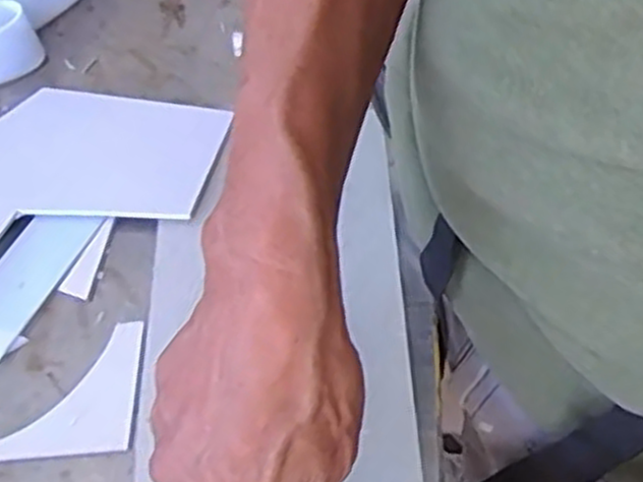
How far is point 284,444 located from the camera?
0.932 feet

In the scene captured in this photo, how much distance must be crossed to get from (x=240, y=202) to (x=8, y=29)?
33.2 cm

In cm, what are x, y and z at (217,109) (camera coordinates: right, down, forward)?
(-6.7, -8.6, 53.0)

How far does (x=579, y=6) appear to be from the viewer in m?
0.222

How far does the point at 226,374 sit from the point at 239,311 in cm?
2.3

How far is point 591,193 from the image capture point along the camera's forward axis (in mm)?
251

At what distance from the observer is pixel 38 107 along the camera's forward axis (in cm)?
54.2

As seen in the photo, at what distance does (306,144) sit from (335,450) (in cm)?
11.1

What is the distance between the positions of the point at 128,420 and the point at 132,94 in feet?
0.756

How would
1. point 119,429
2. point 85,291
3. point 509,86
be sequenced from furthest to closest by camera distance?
point 85,291, point 119,429, point 509,86

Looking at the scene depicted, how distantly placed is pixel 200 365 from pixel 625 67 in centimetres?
17.5

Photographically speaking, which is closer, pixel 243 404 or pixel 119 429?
pixel 243 404

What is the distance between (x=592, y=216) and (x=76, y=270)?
1.026 feet

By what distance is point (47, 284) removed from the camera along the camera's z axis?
46.3 centimetres

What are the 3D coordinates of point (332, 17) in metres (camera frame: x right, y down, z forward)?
(0.004, -0.080, 0.288)

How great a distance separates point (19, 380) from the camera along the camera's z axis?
43.6 cm

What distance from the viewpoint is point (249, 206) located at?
0.283m

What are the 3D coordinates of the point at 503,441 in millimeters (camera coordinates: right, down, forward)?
(101, 112, 441)

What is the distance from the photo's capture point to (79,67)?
1.859ft

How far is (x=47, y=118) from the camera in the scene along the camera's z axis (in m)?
0.536

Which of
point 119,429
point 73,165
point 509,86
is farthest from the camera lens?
point 73,165

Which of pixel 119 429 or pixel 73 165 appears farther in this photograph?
pixel 73 165

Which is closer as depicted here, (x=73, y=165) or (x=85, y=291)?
(x=85, y=291)
